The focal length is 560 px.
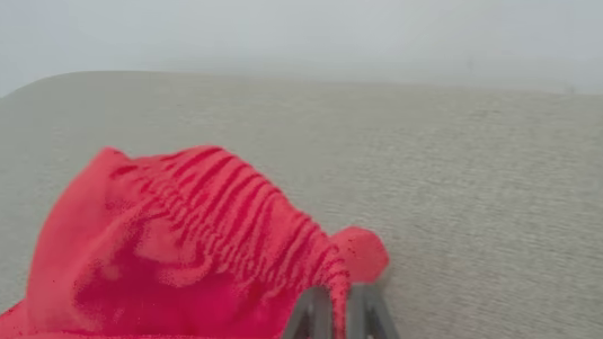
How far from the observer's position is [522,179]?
0.969ft

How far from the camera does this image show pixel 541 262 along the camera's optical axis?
23.8 centimetres

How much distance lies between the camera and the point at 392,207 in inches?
12.01

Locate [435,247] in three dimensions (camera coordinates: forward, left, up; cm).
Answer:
(27.0, -6.7, -3.8)

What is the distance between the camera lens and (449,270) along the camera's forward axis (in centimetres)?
25.4

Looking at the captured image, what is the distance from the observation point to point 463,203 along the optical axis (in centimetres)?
29.3

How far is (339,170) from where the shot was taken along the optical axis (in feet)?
1.061

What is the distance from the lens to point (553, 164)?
0.976ft

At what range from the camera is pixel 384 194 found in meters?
0.318

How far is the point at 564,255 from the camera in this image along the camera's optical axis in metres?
0.238

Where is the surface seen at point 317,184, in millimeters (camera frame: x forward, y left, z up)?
(320, -10, -8)
